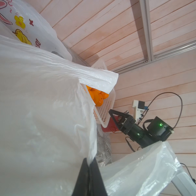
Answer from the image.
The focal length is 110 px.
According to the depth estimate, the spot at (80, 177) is 2.7 inches from the camera.
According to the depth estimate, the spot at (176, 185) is 15.5 inches from the camera.
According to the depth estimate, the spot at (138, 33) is 23.9 inches from the camera.
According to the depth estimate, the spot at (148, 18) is 19.4 inches from the camera.
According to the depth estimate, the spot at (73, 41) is 22.9 inches from the camera.
